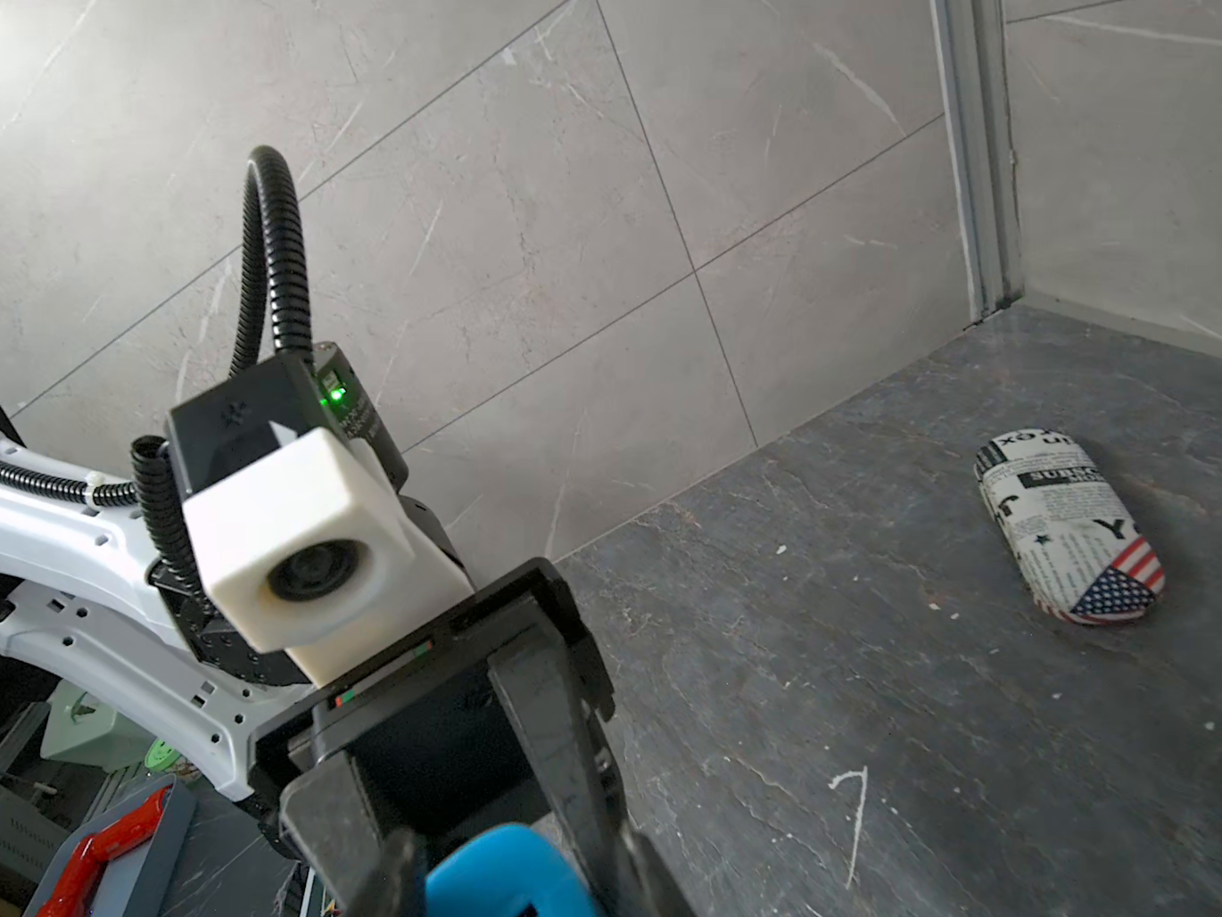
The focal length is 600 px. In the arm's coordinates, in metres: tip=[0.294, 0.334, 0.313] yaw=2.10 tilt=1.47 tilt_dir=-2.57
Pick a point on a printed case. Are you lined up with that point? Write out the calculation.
Printed case: at (1065, 527)
Spot straight below the gripper: (531, 857)
Error right in the picture ≈ 0.244 m
Error up in the picture ≈ 0.256 m
Picture right, in the arm's axes = (cos(yaw), sin(yaw)) = (cos(2.10), sin(2.10)) = (-0.505, 0.863)
Picture up, in the arm's axes = (-sin(yaw), cos(yaw)) = (-0.863, -0.505)
Move = error right * picture right + error up * picture up = 0.244 * (-0.505, 0.863) + 0.256 * (-0.863, -0.505) = (-0.344, 0.081) m
Target = tip + move = (0.294, 0.334) + (-0.344, 0.081) = (-0.050, 0.415) m
Length of the move = sqrt((-0.344)^2 + 0.081^2) = 0.353 m
Lined up (within 0.02 m)? 0.353 >= 0.02, so no
